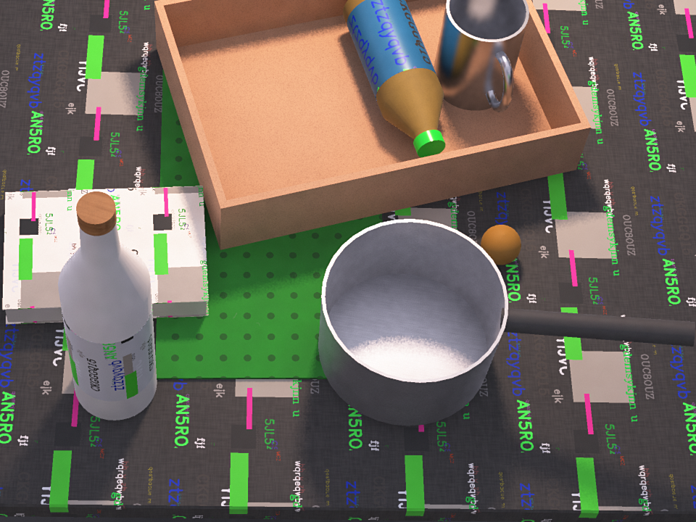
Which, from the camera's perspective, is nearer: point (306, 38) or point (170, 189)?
point (170, 189)

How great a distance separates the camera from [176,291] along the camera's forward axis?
4.874ft

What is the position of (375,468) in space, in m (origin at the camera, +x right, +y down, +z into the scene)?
(0.025, 0.190, 1.442)

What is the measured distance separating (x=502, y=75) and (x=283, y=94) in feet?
0.752

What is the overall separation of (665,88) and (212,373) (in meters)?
0.595

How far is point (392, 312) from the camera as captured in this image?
152.1cm

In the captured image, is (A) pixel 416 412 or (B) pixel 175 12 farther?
(B) pixel 175 12

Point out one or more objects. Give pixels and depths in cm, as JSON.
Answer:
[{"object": "bottle", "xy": [398, 69], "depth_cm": 159.2}]

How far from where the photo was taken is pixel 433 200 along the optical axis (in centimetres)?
159.2

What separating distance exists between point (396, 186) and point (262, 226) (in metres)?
0.137

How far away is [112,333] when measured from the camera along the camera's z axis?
1303 mm

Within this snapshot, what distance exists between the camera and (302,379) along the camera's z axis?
4.868 ft

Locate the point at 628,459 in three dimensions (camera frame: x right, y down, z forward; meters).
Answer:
(0.261, 0.185, 1.467)

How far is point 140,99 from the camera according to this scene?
1636 millimetres

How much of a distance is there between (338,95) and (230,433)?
40.1 centimetres

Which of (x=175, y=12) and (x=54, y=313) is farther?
(x=175, y=12)

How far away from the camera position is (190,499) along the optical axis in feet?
4.637

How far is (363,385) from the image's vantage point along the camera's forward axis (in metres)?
1.417
